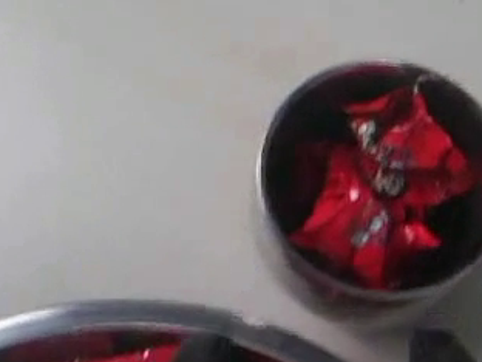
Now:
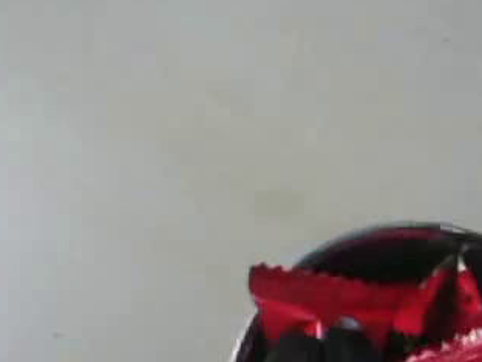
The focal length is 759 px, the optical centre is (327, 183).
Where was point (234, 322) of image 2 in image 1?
[249, 148]
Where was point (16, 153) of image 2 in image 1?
[70, 16]
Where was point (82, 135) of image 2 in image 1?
[122, 2]
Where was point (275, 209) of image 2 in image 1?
[278, 64]
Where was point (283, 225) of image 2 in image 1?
[285, 76]
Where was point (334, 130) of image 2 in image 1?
[324, 2]
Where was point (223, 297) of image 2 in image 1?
[240, 130]
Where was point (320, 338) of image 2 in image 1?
on the gripper
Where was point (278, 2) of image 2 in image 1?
out of view
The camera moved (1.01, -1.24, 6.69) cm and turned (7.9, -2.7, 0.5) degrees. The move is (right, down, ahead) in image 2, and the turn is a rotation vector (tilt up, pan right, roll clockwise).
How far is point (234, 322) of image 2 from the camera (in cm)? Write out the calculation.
Match in image 1: (249, 148)
Lens distortion: small
With the camera's turn undone = (249, 148) rotated by (-7.9, 2.7, -0.5) degrees = (285, 253)
Disparity in y = 253 − 322 = -69 px
Pixels from centre = 253 − 183 = 70 px
Depth = (focal length × move down − pixels from centre × move ahead) / disparity = (759 × (-1.24) − 70 × 6.69) / (-69) = (-941.16 − 468.3) / (-69) = -1409.46 / (-69) = 20.4 cm
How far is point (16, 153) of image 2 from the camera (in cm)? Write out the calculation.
Match in image 1: (70, 16)
Lens distortion: small
With the camera's turn undone = (70, 16) rotated by (-7.9, 2.7, -0.5) degrees = (113, 127)
Disparity in x = 113 − 16 = 97 px
Pixels from centre = 113 − 327 = -214 px
Depth = (focal length × move right − pixels from centre × move ahead) / disparity = (759 × 1.01 − (-214) × 6.69) / 97 = (766.59 − (-1431.66)) / 97 = 2198.25 / 97 = 22.7 cm
